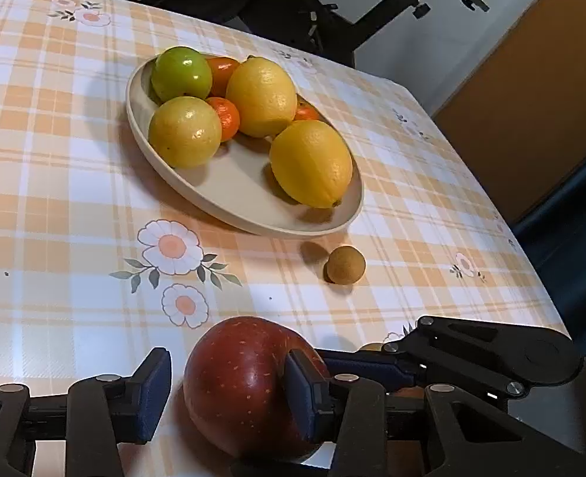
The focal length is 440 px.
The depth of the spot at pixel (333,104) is forty-nine centimetres.
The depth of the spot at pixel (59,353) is seventeen centimetres.
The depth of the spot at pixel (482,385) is seventeen centimetres.
